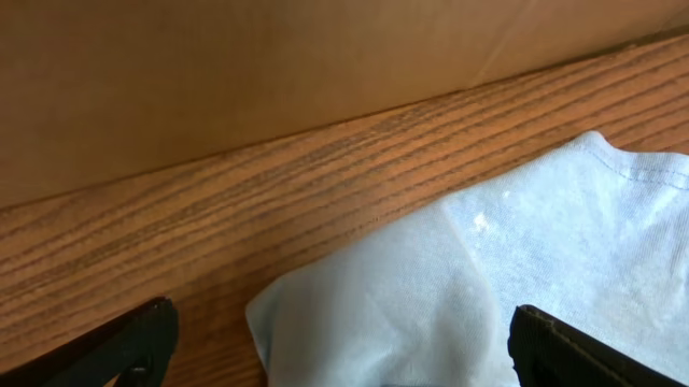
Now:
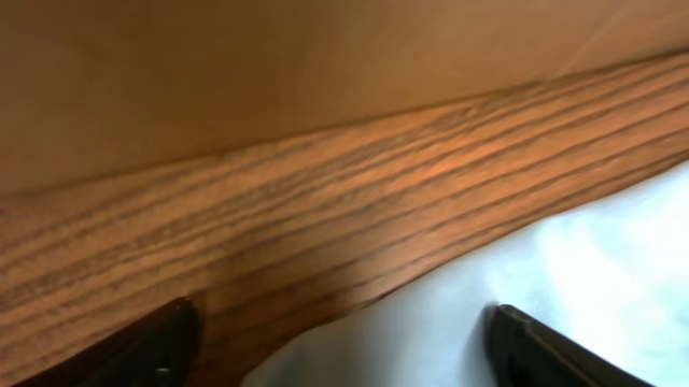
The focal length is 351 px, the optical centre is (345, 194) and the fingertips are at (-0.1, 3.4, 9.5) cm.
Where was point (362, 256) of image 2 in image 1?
[324, 223]
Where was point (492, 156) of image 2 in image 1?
[420, 149]
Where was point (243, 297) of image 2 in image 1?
[245, 253]
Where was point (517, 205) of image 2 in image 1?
[435, 185]
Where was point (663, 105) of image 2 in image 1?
[551, 106]
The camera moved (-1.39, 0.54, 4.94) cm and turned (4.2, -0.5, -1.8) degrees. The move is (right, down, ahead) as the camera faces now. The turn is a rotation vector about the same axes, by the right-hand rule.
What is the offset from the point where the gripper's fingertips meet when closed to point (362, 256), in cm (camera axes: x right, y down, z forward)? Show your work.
In image 1: (324, 223)
Lens distortion: small
Corrected for the turn = (324, 223) rotated by (-4.2, 0.5, 1.8) degrees = (326, 248)
Disparity in x = 326 - 362 = -36 px
Pixels from centre = 326 - 345 = -19 px
Depth = (focal length * move right - pixels from centre * move ahead) / disparity = (351 * (-1.39) - (-19) * 4.94) / (-36) = (-487.89 - (-93.86)) / (-36) = -394.03 / (-36) = 10.9 cm
Right of the camera = (x - centre x) * depth / focal length = (362 - 345) * 10.9 / 351 = 0.5 cm
Down from the camera = (y - centre y) * depth / focal length = (256 - 194) * 10.9 / 351 = 1.9 cm
Offset = (right, down, depth) - fingertips = (0.5, 1.9, 10.9) - (-0.1, 3.4, 9.5) = (0.6, -1.5, 1.4) cm
Would the fingertips close on that exact spot? no
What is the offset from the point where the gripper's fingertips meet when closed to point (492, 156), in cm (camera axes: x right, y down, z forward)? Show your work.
In image 1: (420, 149)
Lens distortion: small
Corrected for the turn = (420, 149) rotated by (-4.2, 0.5, 1.8) degrees = (424, 177)
Disparity in x = 424 - 492 = -68 px
Pixels from centre = 424 - 345 = 79 px
Depth = (focal length * move right - pixels from centre * move ahead) / disparity = (351 * (-1.39) - 79 * 4.94) / (-68) = (-487.89 - 390.26) / (-68) = -878.15 / (-68) = 12.9 cm
Right of the camera = (x - centre x) * depth / focal length = (492 - 345) * 12.9 / 351 = 5.4 cm
Down from the camera = (y - centre y) * depth / focal length = (156 - 194) * 12.9 / 351 = -1.4 cm
Offset = (right, down, depth) - fingertips = (5.4, -1.4, 12.9) - (-0.1, 3.4, 9.5) = (5.5, -4.8, 3.4) cm
Would the fingertips close on that exact spot? no
